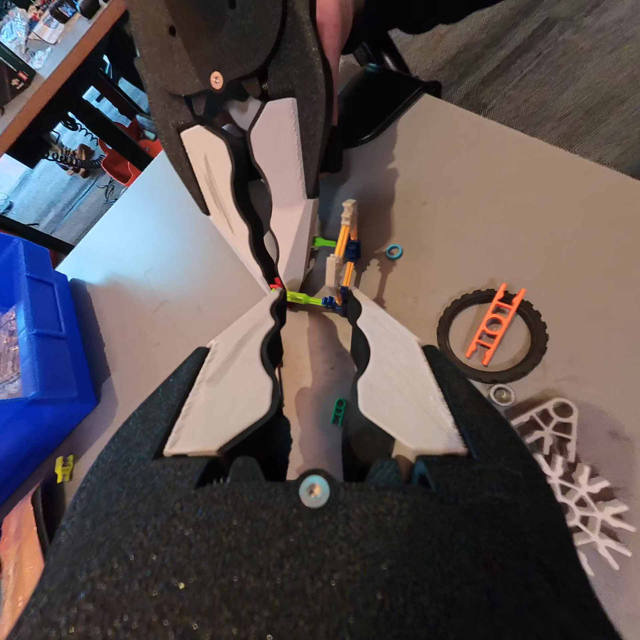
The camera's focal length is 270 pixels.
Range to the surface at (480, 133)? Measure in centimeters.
Approx. 16.2cm.
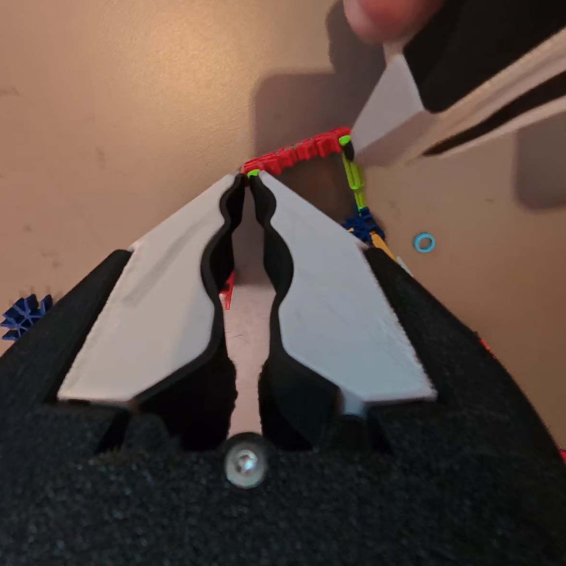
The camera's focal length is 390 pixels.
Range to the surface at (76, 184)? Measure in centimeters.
Approx. 16.2cm.
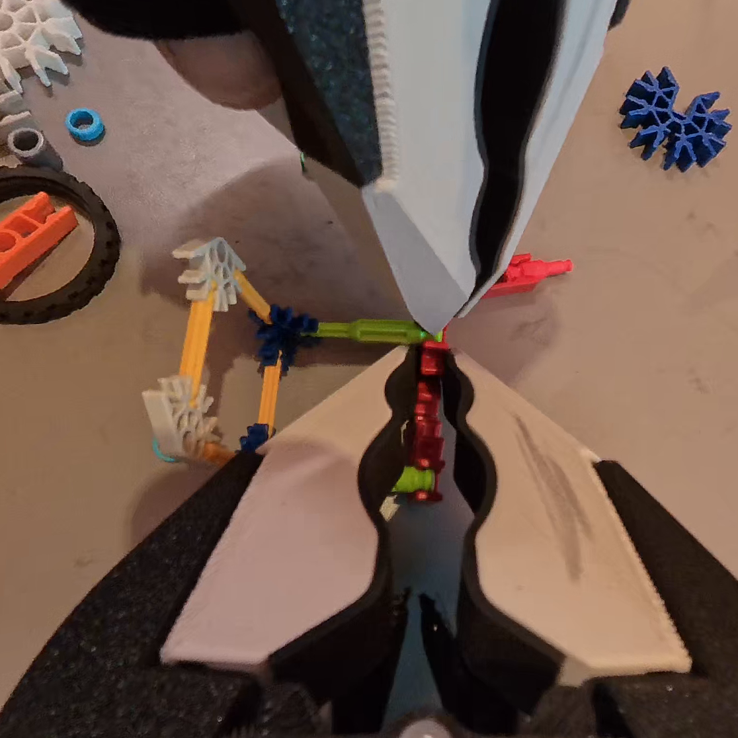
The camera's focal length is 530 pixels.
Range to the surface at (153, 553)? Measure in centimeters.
Approx. 7.9cm.
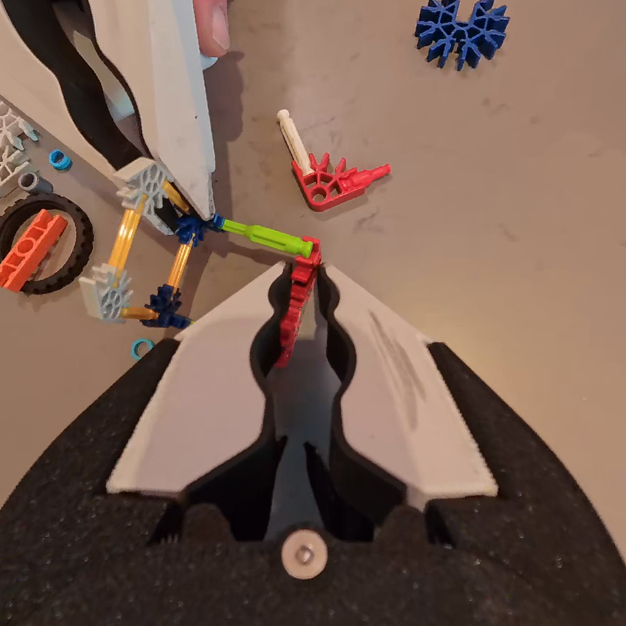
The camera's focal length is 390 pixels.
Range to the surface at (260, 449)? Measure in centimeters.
Approx. 7.0cm.
